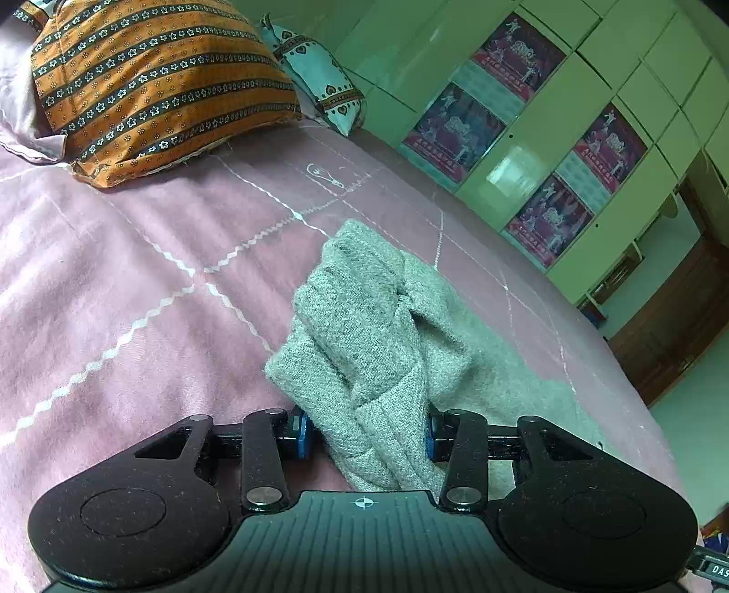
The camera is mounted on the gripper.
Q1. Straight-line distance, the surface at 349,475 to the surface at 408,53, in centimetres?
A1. about 184.9cm

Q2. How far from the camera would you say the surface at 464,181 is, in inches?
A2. about 64.5in

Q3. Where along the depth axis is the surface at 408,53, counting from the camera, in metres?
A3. about 1.331m

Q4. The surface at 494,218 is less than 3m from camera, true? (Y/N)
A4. Y

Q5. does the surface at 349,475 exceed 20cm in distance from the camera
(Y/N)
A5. N

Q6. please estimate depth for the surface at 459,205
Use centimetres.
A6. about 101.2cm

